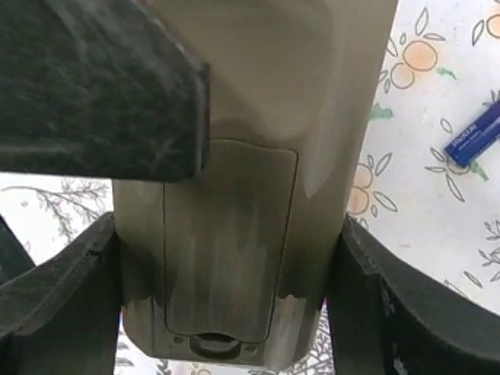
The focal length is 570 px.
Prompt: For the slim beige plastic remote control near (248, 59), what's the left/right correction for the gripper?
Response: right 0.4 cm

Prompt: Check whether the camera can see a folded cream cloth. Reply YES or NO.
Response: NO

